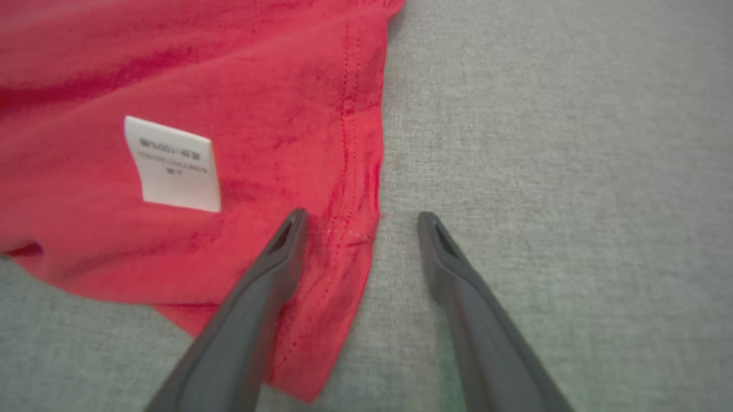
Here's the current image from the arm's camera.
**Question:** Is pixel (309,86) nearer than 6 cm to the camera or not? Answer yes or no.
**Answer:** No.

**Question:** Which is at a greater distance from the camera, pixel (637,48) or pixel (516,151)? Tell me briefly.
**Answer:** It's pixel (637,48).

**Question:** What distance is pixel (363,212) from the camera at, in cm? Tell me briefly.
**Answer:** Around 9.8 cm.

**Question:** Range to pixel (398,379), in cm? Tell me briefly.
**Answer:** 7.8 cm, roughly.

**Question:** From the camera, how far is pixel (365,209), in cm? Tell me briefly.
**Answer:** About 9.8 cm from the camera.

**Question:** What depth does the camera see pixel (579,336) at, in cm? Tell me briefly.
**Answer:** It's about 7.9 cm away.

